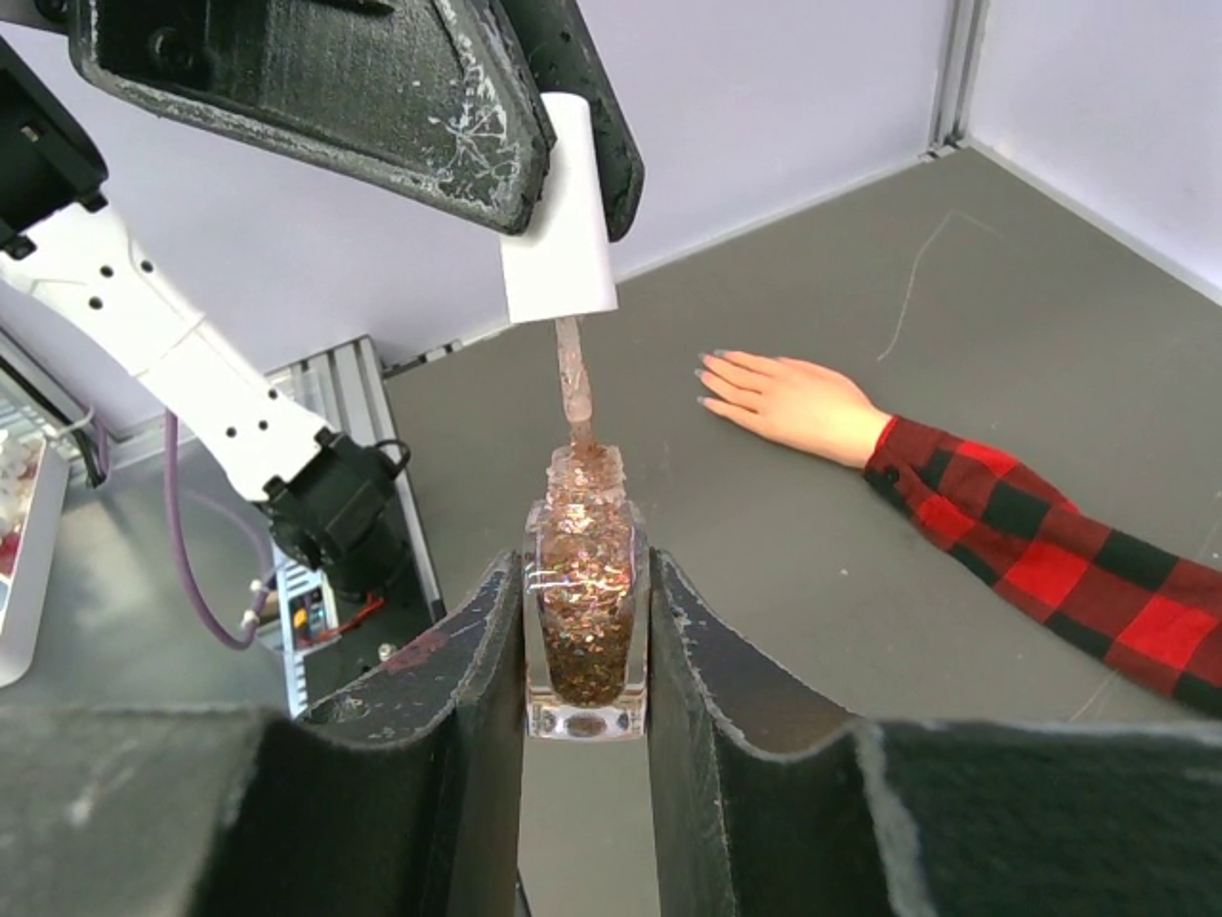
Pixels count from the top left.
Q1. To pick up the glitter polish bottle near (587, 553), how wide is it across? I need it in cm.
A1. 2.0 cm

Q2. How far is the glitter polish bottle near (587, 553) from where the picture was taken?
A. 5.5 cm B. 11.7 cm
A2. B.

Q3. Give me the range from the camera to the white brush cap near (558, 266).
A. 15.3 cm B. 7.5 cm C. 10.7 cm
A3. C.

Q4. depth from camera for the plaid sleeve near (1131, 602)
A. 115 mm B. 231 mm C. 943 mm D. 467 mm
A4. D.

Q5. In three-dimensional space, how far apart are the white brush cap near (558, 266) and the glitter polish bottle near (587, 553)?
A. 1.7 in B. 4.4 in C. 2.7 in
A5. A.

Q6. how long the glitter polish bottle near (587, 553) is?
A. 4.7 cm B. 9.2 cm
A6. A.

